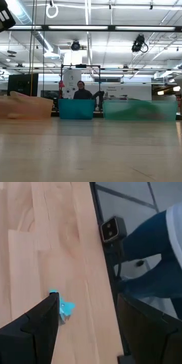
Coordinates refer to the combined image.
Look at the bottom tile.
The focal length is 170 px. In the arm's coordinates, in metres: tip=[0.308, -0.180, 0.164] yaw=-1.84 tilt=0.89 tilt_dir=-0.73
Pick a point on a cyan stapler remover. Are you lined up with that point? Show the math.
Cyan stapler remover: at (66, 308)
Spot straight below the gripper: (26, 326)
Gap right in the picture ≈ 0.051 m
Gap up in the picture ≈ 0.026 m
Picture right, in the arm's axes = (cos(yaw), sin(yaw)) = (cos(-1.84), sin(-1.84)) = (-0.266, -0.964)
Picture up, in the arm's axes = (-sin(yaw), cos(yaw)) = (0.964, -0.266)
Move = gap right × picture right + gap up × picture up = 0.051 × (-0.266, -0.964) + 0.026 × (0.964, -0.266) = (0.011, -0.056) m
New position = tip + move = (0.308, -0.180) + (0.011, -0.056) = (0.319, -0.236) m
Length of the move = √(0.011² + (-0.056)²) = 0.057 m
Lined up (within 0.02 m)? 0.057 ≥ 0.02, so no
